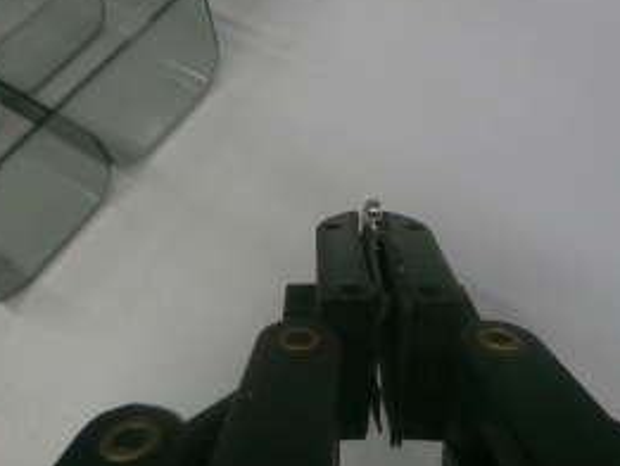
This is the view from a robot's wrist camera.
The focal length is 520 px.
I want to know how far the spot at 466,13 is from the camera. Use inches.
8.4 in
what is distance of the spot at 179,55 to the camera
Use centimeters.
17.6 cm
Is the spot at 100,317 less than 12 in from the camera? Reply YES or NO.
YES
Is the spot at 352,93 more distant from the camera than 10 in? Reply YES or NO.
NO
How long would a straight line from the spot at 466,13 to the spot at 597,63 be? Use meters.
0.055 m
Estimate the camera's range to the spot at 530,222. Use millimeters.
170 mm
